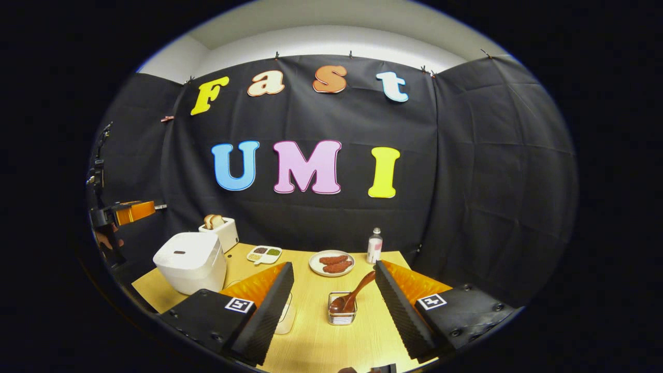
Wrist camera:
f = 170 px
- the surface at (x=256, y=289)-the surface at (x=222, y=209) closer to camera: The surface at (x=256, y=289).
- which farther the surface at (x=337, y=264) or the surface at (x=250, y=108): The surface at (x=250, y=108).
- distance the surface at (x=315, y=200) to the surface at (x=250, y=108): 724 mm.
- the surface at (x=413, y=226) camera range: 899 mm.
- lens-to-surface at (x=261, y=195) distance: 849 mm.
